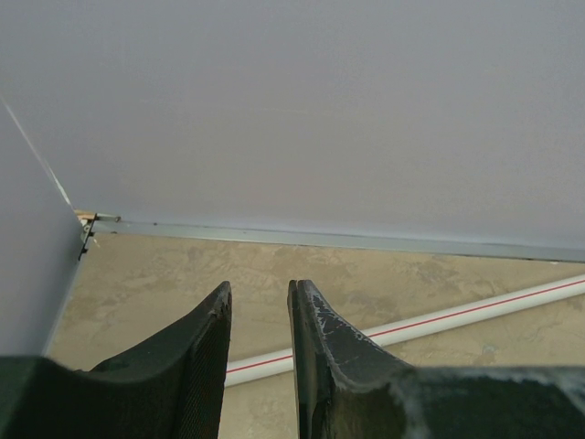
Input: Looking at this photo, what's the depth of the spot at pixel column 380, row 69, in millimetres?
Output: Roughly 383 millimetres.
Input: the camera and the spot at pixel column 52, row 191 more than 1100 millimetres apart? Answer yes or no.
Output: no
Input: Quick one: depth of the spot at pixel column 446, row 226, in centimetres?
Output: 57.9 centimetres.
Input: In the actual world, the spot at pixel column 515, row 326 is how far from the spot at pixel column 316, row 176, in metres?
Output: My estimate is 0.338 metres.
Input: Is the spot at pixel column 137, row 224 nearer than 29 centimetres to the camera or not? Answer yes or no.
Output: no
